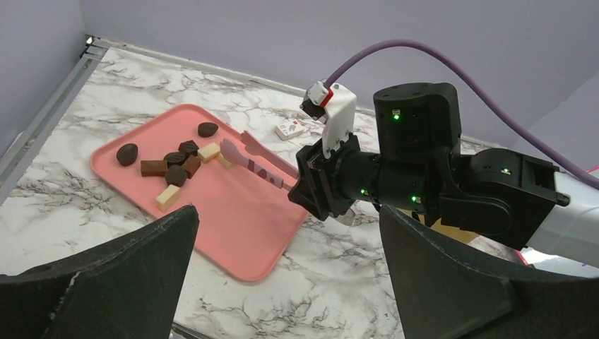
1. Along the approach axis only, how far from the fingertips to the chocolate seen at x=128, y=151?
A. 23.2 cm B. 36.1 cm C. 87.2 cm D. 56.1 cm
A
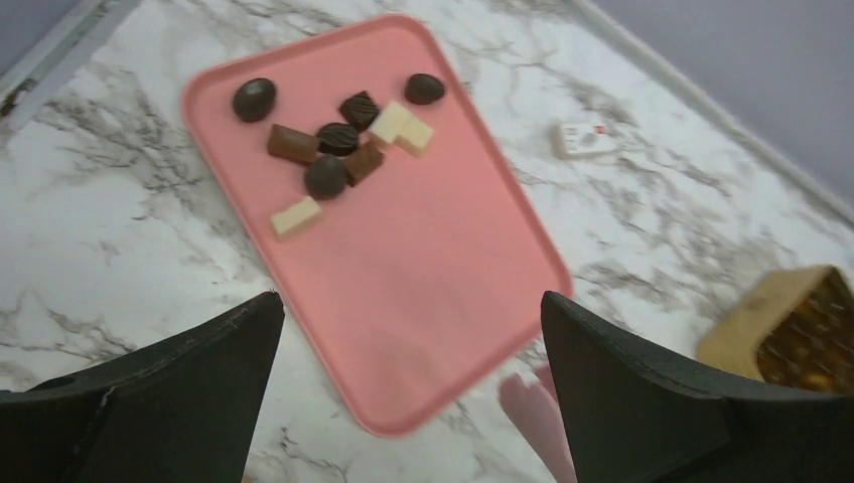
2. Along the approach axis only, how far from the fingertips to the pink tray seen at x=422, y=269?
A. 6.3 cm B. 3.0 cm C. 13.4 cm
C
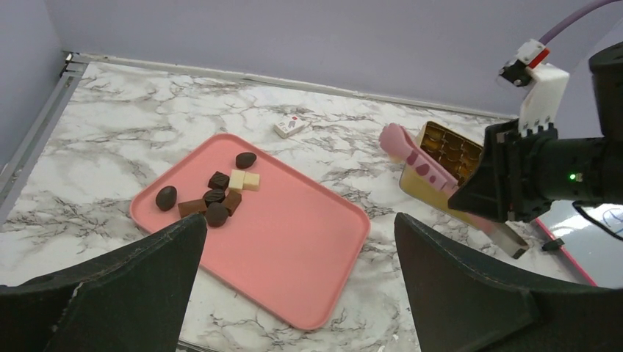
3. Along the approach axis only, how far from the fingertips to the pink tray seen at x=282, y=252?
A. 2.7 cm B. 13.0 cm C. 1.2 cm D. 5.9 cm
B
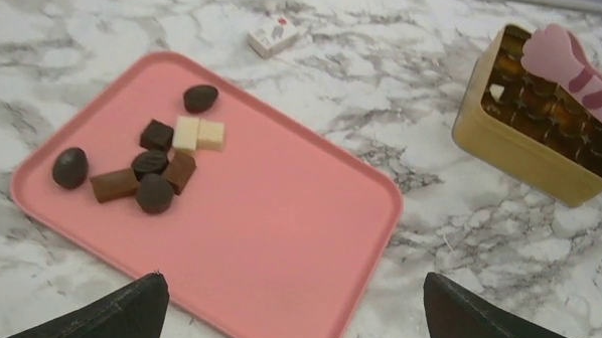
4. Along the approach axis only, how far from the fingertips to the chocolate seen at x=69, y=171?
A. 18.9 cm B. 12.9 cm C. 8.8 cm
A
